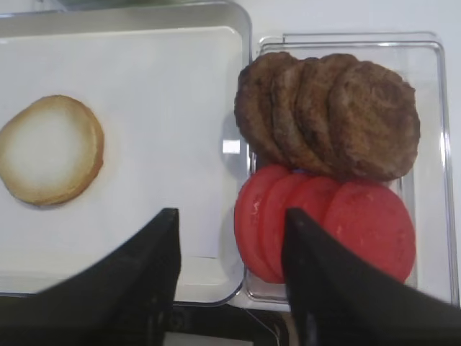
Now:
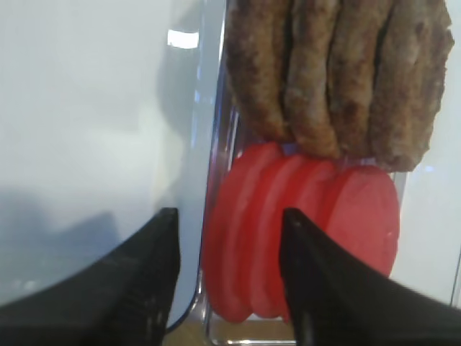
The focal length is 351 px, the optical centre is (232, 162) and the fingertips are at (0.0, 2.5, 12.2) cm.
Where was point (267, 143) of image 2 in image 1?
[274, 165]
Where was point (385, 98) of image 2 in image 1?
[334, 126]
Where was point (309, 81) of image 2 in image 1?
[283, 124]
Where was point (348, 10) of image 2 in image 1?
[303, 84]
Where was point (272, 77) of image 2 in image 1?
[262, 125]
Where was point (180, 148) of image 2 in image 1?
[234, 185]
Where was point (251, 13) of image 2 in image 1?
[243, 96]
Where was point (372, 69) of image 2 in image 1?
[322, 111]
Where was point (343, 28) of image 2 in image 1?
[300, 94]
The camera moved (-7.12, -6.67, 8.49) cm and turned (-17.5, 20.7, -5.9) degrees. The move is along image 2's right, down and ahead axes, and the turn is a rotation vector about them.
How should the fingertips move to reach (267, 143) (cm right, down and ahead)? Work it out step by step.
Same point in image 1: (274, 165)
Lens distortion: small
Without the rotation = (274, 165) rotated by (17.5, -20.7, 5.9) degrees = (149, 50)
Shift in x = 149 − 267 = -118 px
Pixels from centre = 149 − 232 = -83 px
Depth = (focal length × move right − pixels from centre × move ahead) / shift = (351 × (-7.12) − (-83) × 8.49) / (-118) = (-2499.12 − (-704.67)) / (-118) = -1794.45 / (-118) = 15.2 cm
Right of the camera = (x − centre x) × depth / focal length = (267 − 232) × 15.2 / 351 = 1.5 cm
Down from the camera = (y − centre y) × depth / focal length = (143 − 162) × 15.2 / 351 = -0.8 cm
Offset = (right, down, depth) − fingertips = (1.5, -0.8, 15.2) − (0.0, 2.5, 12.2) = (1.5, -3.3, 3.0) cm
Between the fingers? no
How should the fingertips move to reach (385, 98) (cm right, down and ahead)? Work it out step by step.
Same point in image 1: (334, 126)
Lens distortion: small
Without the rotation = (334, 126) rotated by (17.5, -20.7, 5.9) degrees = (215, 18)
Shift in x = 215 − 385 = -170 px
Pixels from centre = 215 − 232 = -17 px
Depth = (focal length × move right − pixels from centre × move ahead) / shift = (351 × (-7.12) − (-17) × 8.49) / (-170) = (-2499.12 − (-144.33)) / (-170) = -2354.79 / (-170) = 13.9 cm
Right of the camera = (x − centre x) × depth / focal length = (385 − 232) × 13.9 / 351 = 6.1 cm
Down from the camera = (y − centre y) × depth / focal length = (98 − 162) × 13.9 / 351 = -2.5 cm
Offset = (right, down, depth) − fingertips = (6.1, -2.5, 13.9) − (0.0, 2.5, 12.2) = (6.1, -5.0, 1.7) cm
Between the fingers? no
